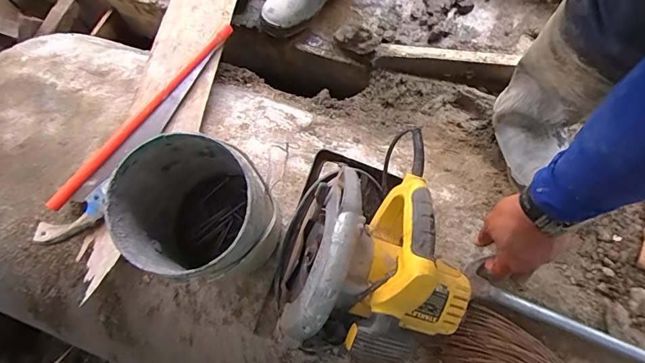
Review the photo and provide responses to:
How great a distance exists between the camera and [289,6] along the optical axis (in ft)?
3.05

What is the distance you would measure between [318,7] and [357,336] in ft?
2.55

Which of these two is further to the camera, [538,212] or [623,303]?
[623,303]

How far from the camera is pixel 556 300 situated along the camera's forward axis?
23.93 inches

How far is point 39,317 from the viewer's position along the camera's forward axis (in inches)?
29.69

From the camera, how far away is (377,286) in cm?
47.7

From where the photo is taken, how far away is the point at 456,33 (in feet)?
3.15

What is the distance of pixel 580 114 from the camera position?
58.5 cm

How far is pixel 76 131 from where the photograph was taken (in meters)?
0.72

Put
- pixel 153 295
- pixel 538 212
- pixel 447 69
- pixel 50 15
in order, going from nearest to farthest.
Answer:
pixel 538 212, pixel 153 295, pixel 447 69, pixel 50 15

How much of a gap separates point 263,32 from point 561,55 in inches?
27.06

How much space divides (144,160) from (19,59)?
0.53 m

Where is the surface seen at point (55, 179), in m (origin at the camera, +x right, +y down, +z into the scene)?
(-0.462, -0.004, 0.693)

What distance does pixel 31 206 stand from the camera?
0.69 metres

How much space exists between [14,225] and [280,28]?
674 millimetres

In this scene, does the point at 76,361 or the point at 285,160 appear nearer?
the point at 285,160

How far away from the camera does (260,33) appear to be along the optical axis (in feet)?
3.22

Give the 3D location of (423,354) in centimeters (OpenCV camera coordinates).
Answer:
(14.7, 25.1, 58.2)

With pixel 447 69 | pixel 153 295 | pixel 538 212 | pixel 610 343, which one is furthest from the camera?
pixel 447 69

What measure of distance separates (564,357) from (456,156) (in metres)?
0.37

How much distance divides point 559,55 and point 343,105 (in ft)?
1.38

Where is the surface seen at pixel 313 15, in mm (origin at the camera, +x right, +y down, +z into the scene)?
(-22, -402, 970)
